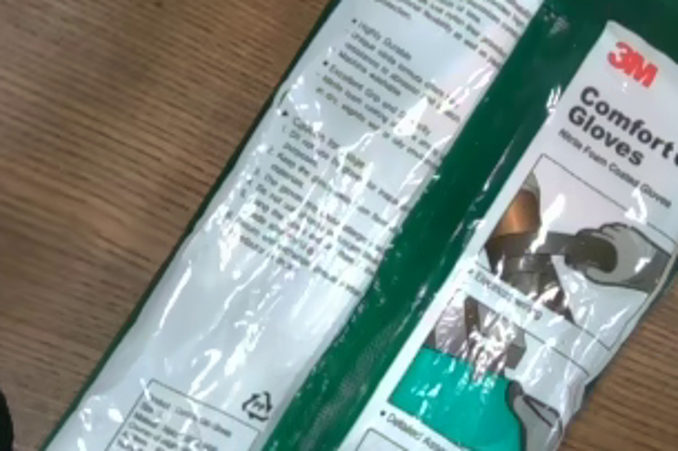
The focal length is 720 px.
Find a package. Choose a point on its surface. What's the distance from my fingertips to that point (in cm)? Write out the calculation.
Where the fingertips would meet: at (411, 410), depth ≈ 9.5 cm
Package: at (463, 205), depth ≈ 21.7 cm
Ahead = object depth − fingertip depth = 21.7 − 9.5 = 12.2 cm
Right of the fingertips ≈ 1.4 cm
Down from the fingertips ≈ -1.8 cm
Total distance = √(ahead² + right² + down²) = √(12.2² + 1.4² + (-1.8)²) = 12.4 cm
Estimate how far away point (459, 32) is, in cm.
22.2
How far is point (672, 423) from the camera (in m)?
0.23
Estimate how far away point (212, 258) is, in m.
0.20
